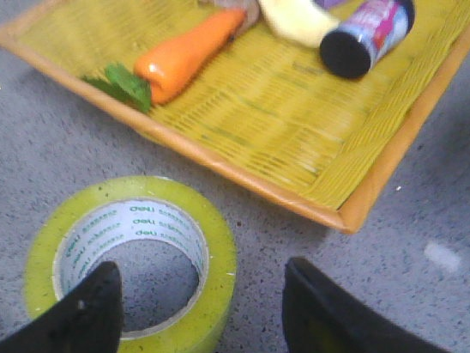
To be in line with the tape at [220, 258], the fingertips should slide 1.3 centimeters to the right.
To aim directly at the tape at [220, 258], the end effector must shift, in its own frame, down.
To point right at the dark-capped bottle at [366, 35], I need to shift 13.7 centimeters to the right and 6.7 centimeters up.
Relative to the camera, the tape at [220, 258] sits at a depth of 22.4 centimeters.
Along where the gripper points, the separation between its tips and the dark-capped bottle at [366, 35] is 26.0 centimeters.
